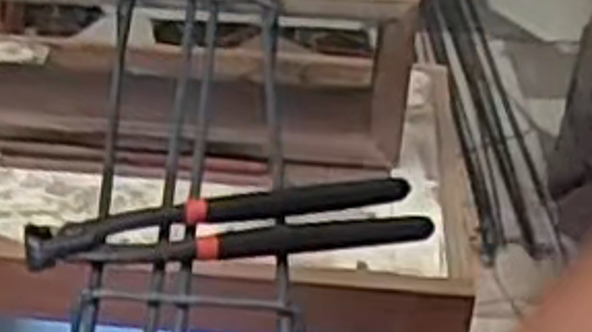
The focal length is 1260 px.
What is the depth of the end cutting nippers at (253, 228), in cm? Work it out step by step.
Endpoints: (24, 254), (426, 216)
Real size ≈ 22.0 cm
Size in the image = √((426 − 24)² + (254 − 216)²) = 404 px
Distance from the camera = focal length × real size / size in the image = 1260 × 22.0 / 404 = 68.6 cm
